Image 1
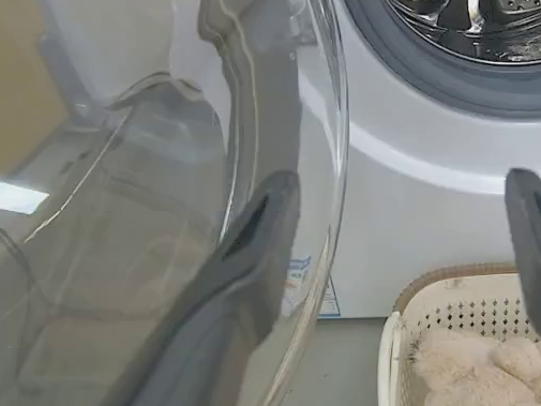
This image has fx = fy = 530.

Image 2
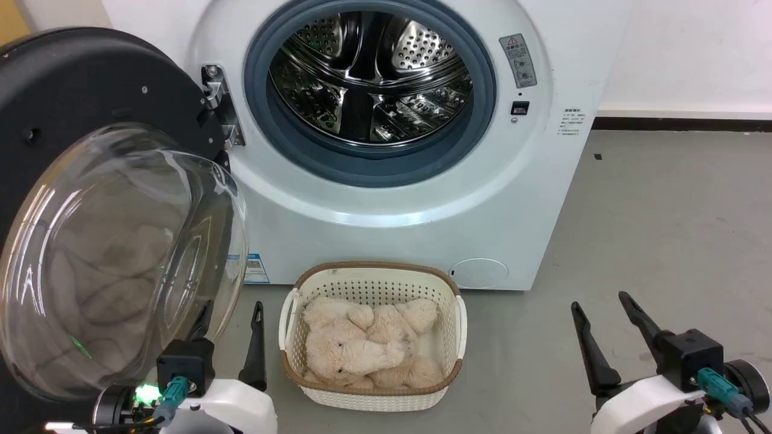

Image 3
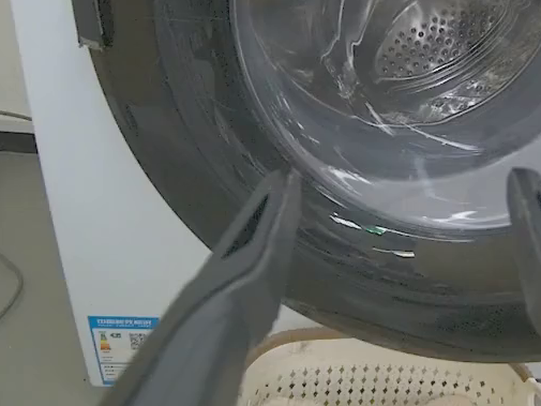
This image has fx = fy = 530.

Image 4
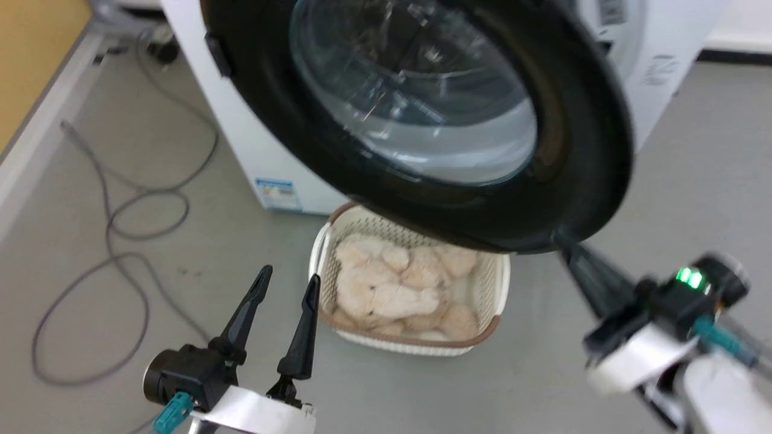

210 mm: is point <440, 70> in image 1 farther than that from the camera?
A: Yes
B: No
A
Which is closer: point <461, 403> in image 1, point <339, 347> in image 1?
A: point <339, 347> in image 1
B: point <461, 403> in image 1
B
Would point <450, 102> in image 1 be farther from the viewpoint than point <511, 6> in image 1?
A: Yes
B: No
B
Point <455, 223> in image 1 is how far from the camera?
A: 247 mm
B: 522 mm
B
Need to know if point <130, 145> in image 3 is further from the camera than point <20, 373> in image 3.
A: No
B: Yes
A
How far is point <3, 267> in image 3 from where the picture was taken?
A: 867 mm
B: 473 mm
A
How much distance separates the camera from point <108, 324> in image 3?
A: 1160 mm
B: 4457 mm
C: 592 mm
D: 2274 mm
C
